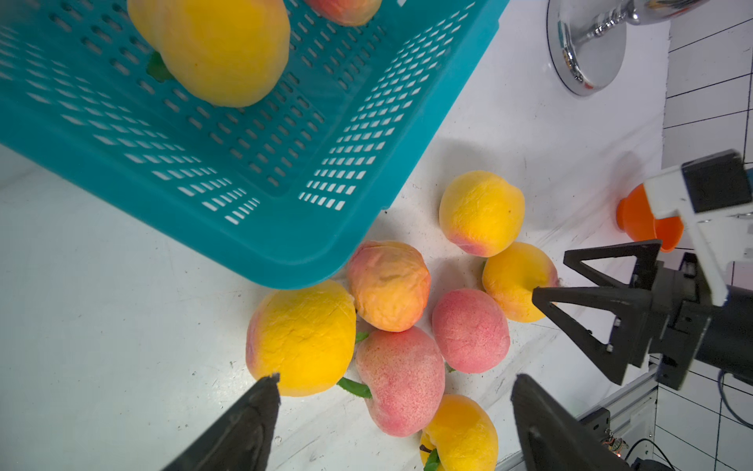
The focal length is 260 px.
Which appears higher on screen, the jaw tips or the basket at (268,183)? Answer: The basket at (268,183) is higher in the picture.
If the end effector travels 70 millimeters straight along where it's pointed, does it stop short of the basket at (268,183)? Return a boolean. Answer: true
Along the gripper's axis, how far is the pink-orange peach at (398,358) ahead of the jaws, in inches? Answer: About 3.2 inches, forward only.
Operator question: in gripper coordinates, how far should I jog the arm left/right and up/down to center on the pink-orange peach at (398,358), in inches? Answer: Shift 0.3 inches to the right and 3.3 inches down.
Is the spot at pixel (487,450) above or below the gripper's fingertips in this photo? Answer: The spot at pixel (487,450) appears below the gripper's fingertips in the photo.
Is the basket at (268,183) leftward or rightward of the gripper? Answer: Left, judging by the image.
